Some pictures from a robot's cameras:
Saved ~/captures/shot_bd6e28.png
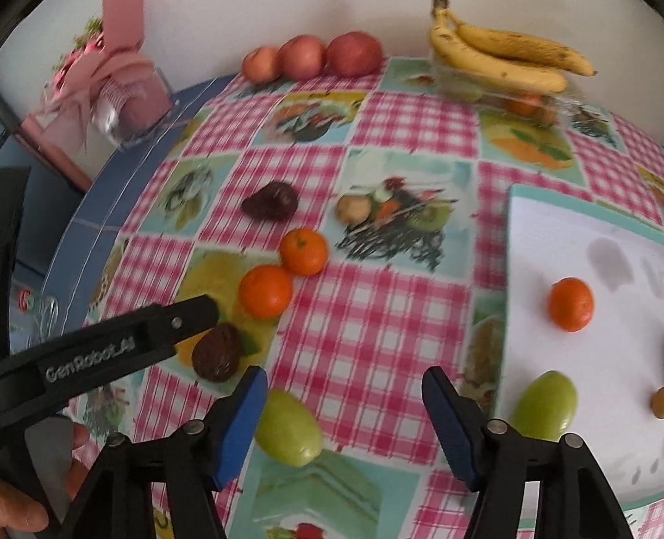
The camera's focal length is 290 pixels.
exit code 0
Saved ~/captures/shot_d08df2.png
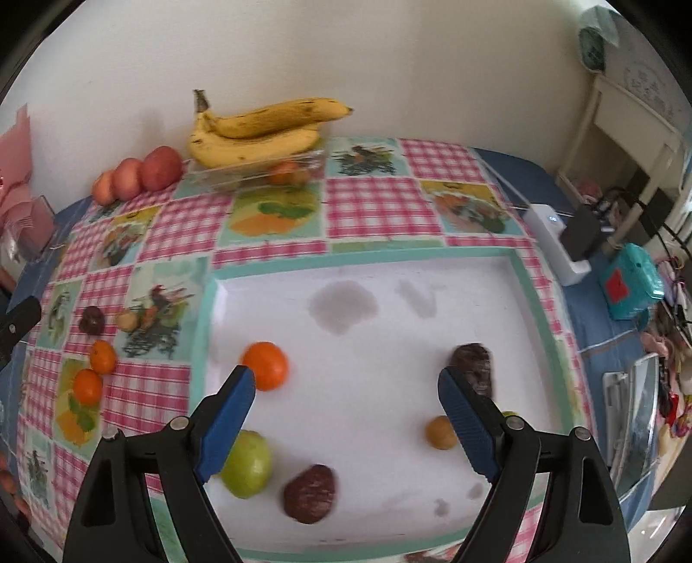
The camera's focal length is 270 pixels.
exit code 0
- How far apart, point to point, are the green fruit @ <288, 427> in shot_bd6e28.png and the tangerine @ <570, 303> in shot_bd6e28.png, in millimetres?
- Approx. 189 mm.
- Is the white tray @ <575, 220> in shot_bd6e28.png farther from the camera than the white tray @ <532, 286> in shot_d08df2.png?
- No.
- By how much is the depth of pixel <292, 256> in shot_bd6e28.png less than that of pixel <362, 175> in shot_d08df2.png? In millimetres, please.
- 142 mm.
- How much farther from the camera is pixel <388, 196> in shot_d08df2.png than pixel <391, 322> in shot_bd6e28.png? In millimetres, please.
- 119 mm.
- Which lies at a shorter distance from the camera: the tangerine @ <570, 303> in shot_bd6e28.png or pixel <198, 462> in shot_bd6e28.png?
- Pixel <198, 462> in shot_bd6e28.png.
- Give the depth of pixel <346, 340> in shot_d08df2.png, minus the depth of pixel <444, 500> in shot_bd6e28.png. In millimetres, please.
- 89 mm.
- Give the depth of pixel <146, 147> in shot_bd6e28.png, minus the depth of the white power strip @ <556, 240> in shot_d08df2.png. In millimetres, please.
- 164 mm.
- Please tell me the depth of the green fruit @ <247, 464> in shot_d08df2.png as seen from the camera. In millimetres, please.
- Approx. 137 mm.
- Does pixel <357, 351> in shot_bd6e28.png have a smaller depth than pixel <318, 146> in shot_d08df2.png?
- Yes.
